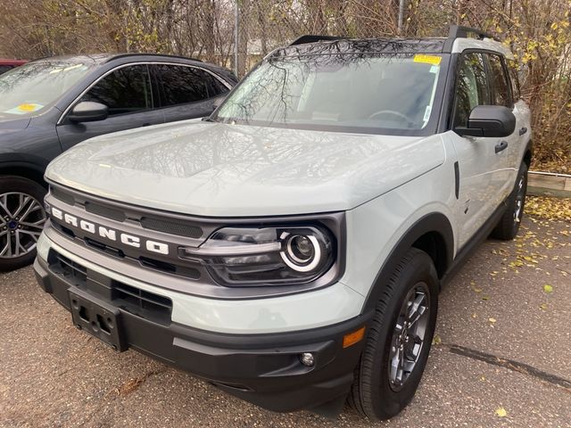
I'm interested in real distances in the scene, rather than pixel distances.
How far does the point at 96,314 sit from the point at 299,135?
1390 millimetres

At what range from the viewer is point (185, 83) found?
5090 millimetres

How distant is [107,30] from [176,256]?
9.57 m

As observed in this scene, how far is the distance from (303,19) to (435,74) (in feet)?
19.3

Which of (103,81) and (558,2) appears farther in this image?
(558,2)

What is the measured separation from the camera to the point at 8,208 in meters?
3.69

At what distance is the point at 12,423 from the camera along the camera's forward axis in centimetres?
223

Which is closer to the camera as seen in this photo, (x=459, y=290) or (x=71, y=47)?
(x=459, y=290)

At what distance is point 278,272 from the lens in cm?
173

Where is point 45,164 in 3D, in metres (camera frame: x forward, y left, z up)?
(3.80, 1.99, 0.41)

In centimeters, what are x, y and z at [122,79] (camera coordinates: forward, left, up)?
(451, 161, 132)

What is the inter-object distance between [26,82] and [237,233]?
389cm

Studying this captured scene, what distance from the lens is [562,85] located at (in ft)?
22.2

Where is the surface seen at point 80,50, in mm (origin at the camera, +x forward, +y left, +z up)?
(11805, 5288, 4228)

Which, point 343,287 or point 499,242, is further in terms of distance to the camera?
point 499,242

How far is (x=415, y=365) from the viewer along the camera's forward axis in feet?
7.77

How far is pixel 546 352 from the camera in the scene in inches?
114

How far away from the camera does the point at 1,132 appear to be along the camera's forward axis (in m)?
3.59

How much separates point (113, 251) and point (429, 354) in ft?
6.42

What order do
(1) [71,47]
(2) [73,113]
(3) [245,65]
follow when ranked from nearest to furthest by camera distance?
(2) [73,113] → (3) [245,65] → (1) [71,47]

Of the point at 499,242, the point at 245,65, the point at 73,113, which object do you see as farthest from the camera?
the point at 245,65

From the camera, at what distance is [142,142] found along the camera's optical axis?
8.54ft

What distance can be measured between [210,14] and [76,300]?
8970mm
